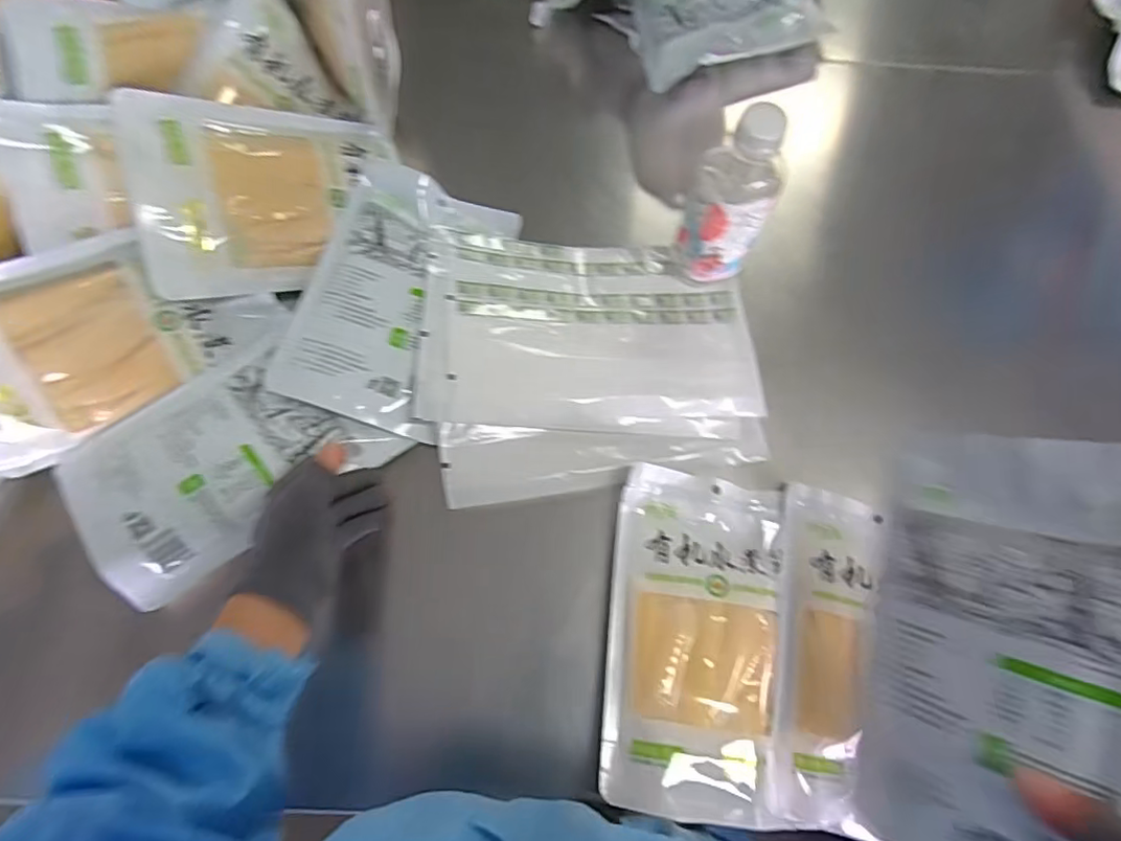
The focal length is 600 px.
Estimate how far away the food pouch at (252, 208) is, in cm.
53.0
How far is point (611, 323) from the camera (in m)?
0.56
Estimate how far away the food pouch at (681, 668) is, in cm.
46.1
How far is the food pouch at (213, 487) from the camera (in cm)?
49.6
